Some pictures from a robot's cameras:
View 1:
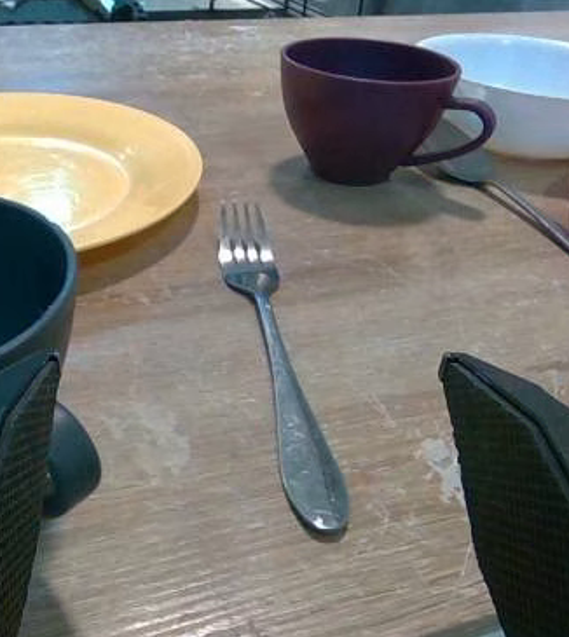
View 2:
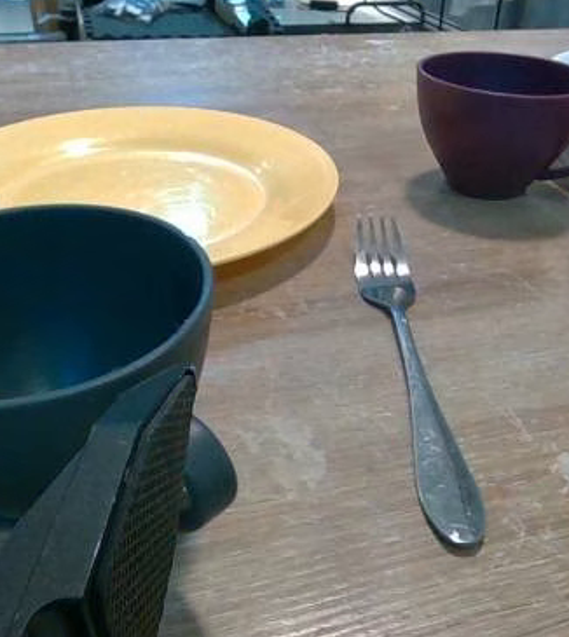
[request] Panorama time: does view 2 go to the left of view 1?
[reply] yes
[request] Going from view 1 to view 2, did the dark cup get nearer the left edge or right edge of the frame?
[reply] right edge
